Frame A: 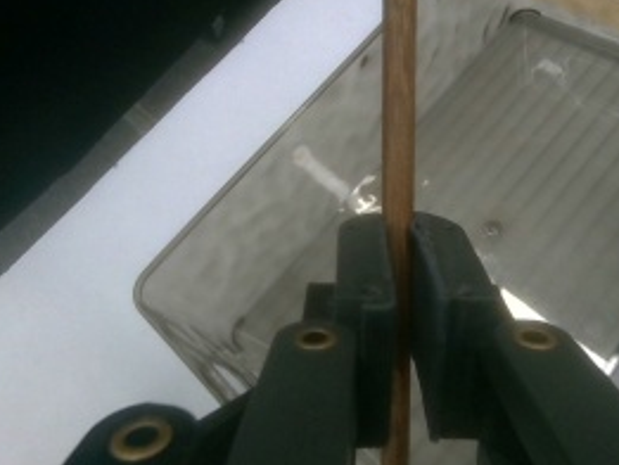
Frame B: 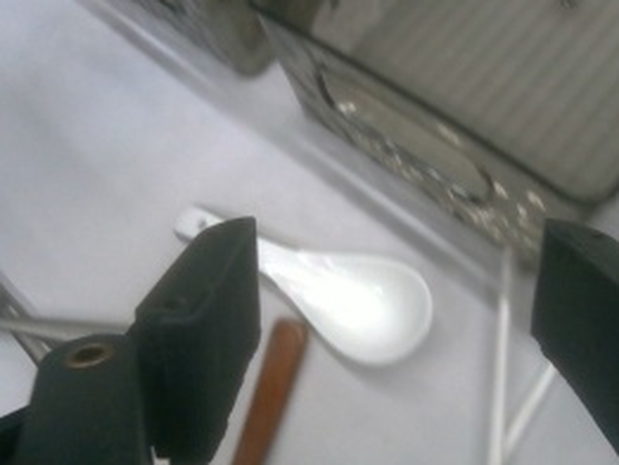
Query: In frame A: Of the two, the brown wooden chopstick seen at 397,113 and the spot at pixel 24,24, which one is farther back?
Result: spot at pixel 24,24
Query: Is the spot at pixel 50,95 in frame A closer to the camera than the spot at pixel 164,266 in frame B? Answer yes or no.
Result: no
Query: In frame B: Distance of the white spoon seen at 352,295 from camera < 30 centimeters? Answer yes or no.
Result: yes
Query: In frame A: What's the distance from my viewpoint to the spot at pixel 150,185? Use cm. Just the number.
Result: 34.4
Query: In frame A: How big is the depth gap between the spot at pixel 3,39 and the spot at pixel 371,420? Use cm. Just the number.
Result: 92.8
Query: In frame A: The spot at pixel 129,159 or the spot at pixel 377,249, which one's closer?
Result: spot at pixel 377,249
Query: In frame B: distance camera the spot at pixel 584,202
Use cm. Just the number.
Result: 14.0
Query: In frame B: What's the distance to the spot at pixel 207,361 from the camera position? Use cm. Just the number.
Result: 7.2
